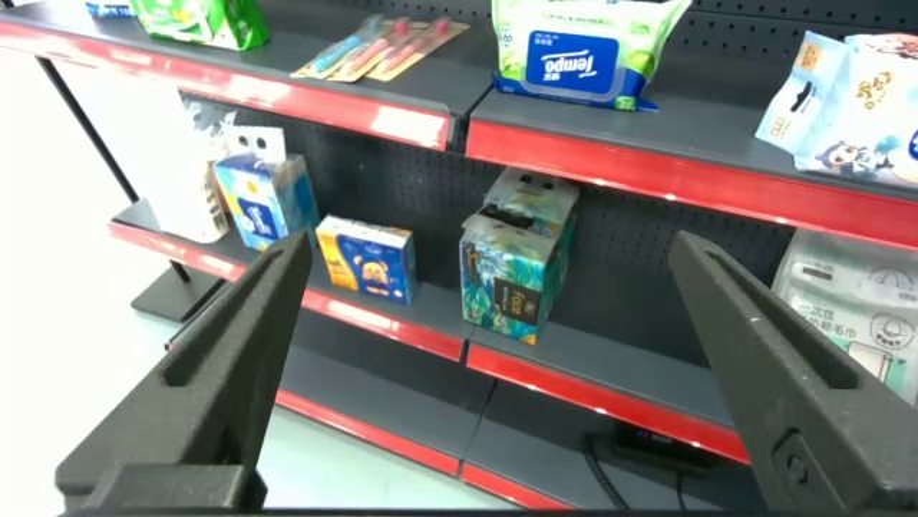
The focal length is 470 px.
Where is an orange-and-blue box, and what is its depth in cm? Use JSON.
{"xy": [367, 259], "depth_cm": 75.4}
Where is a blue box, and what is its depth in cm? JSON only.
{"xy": [263, 201], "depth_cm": 78.5}
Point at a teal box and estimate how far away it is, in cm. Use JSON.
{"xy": [518, 259], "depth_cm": 64.4}
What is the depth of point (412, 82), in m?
0.554
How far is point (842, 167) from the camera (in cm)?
40.7
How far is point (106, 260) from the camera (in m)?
1.455
